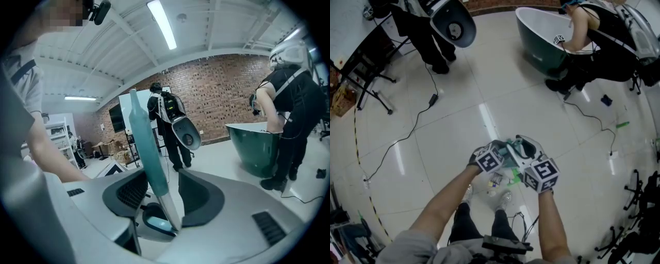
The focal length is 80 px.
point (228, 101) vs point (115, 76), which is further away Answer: point (115, 76)
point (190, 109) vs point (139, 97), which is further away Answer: point (190, 109)
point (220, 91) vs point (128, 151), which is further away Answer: point (128, 151)
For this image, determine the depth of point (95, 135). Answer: about 3.60 m
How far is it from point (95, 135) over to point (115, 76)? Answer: about 3.39 m
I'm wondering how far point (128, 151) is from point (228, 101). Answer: about 3.08 m
